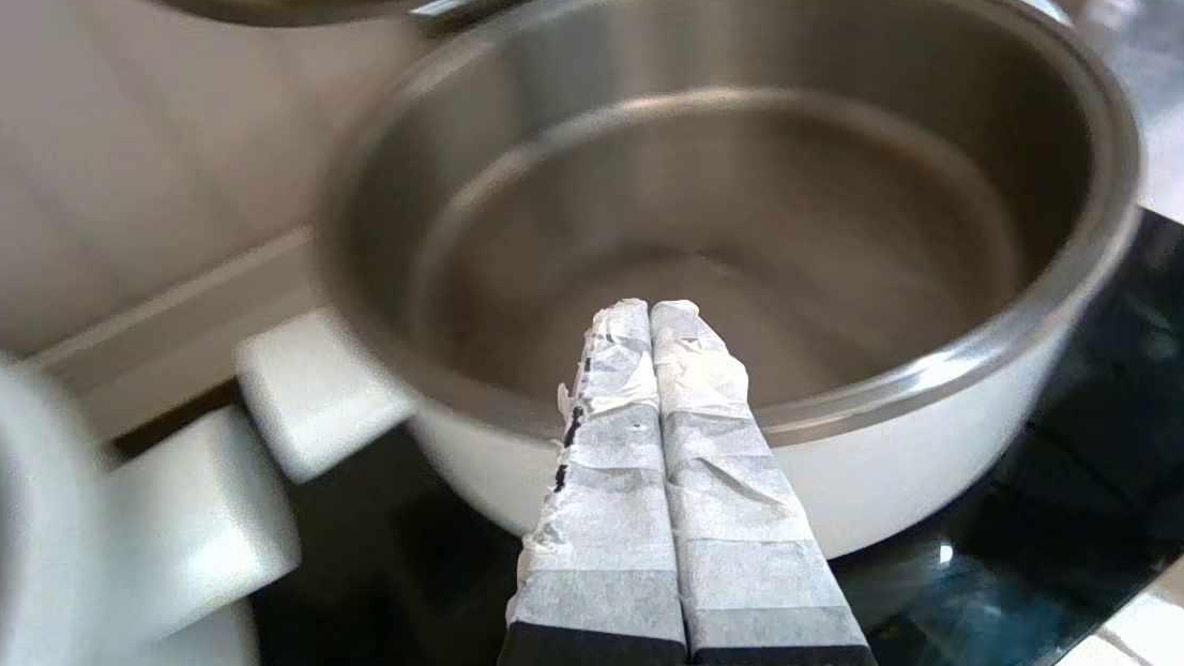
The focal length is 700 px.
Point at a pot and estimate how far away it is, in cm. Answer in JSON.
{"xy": [820, 150], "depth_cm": 38.7}
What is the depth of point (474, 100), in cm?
38.3
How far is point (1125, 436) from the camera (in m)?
0.288
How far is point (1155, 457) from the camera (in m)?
0.280
